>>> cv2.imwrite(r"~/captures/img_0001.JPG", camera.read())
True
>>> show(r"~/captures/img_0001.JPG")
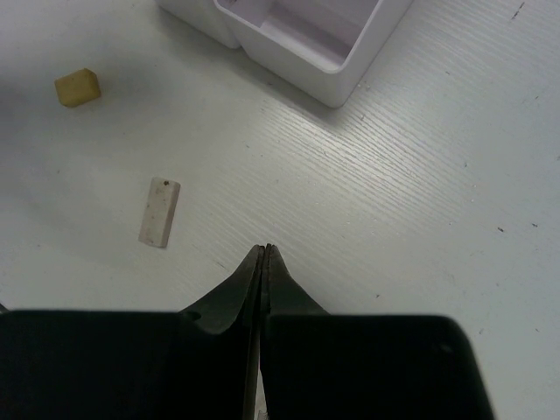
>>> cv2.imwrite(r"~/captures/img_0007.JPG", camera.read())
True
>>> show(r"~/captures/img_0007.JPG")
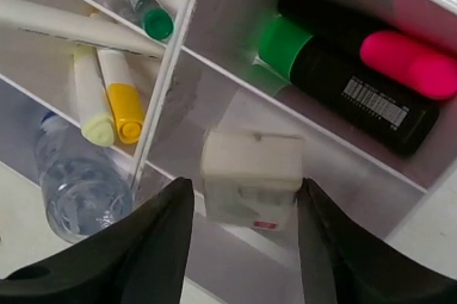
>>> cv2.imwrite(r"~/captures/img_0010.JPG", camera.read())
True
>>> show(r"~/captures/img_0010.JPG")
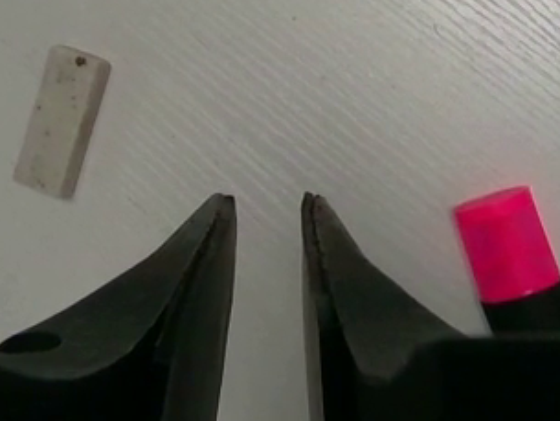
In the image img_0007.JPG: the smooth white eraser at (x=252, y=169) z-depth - 12.8 centimetres
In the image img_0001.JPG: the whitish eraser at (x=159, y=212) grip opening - 2.3 centimetres
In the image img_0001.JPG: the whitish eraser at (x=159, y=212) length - 5.5 centimetres
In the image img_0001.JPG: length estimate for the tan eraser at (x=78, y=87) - 3.6 centimetres
